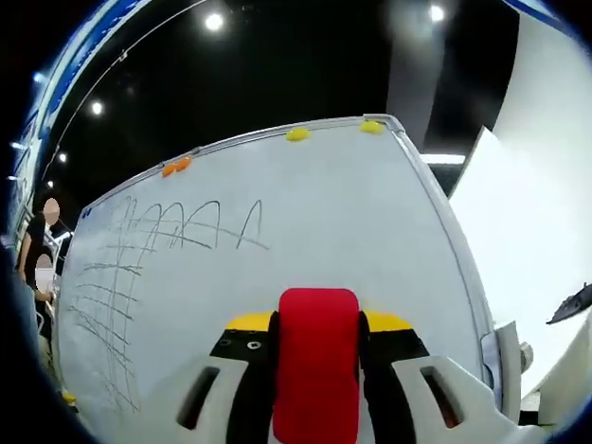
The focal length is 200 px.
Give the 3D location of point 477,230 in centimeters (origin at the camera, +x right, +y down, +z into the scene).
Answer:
(174.9, 7.8, 134.2)

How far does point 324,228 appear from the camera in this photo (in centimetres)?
16.3

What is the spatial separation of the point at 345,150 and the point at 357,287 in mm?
158

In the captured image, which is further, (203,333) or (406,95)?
(406,95)

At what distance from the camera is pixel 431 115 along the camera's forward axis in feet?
4.543

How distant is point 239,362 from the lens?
0.062 metres

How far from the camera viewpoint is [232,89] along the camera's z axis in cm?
104.7

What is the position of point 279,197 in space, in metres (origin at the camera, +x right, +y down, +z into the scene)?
(-0.016, -0.024, 0.193)

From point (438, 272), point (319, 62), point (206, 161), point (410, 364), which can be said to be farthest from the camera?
point (319, 62)

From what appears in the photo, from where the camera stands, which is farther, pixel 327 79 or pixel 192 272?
pixel 327 79

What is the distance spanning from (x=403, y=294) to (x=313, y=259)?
73 millimetres

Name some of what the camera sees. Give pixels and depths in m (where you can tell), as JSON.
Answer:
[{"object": "person", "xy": [40, 250]}, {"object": "red eraser", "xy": [317, 364], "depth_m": 0.083}, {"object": "white panel", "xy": [523, 212]}, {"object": "whiteboard", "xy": [314, 222], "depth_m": 0.169}]

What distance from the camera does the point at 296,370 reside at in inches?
3.21

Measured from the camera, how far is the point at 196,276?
0.159 metres

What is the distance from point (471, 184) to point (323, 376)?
2369 mm

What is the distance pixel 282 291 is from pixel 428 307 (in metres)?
0.107

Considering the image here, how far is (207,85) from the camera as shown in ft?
3.242

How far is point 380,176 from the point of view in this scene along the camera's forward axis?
0.608ft
